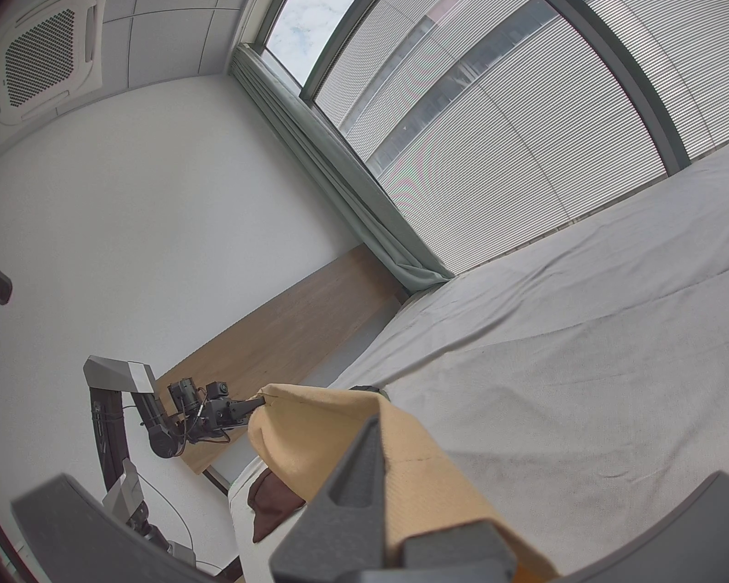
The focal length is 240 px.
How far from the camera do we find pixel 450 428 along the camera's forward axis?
388 mm

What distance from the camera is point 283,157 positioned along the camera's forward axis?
1.501 m

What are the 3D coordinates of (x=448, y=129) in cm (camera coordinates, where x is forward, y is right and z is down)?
(97.7, 39.4, -79.8)

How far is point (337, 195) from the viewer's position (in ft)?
4.692

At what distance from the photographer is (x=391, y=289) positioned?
1517 mm

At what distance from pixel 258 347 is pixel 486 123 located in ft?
4.780

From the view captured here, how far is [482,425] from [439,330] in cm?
48.2

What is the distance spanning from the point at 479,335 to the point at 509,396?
10.18 inches

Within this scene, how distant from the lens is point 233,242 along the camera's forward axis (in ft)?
3.804

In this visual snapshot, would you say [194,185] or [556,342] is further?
[194,185]

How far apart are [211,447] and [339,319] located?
0.844 m

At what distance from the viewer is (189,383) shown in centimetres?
41.7

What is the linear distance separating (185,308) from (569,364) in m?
1.320

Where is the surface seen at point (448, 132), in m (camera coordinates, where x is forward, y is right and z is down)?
(0.983, 0.396, -0.785)

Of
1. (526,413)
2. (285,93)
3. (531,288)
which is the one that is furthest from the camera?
(285,93)

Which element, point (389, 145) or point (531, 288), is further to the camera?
point (389, 145)

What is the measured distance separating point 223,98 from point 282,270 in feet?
5.098

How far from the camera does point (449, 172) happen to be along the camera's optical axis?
108.4cm

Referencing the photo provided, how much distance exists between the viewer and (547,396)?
0.950ft

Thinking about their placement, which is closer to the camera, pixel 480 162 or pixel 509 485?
pixel 509 485

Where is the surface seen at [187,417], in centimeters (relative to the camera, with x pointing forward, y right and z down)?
(38.1, -35.6, 24.7)

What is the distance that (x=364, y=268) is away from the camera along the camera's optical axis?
4.859ft

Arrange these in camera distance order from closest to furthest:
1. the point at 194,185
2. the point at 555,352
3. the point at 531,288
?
the point at 555,352 → the point at 531,288 → the point at 194,185
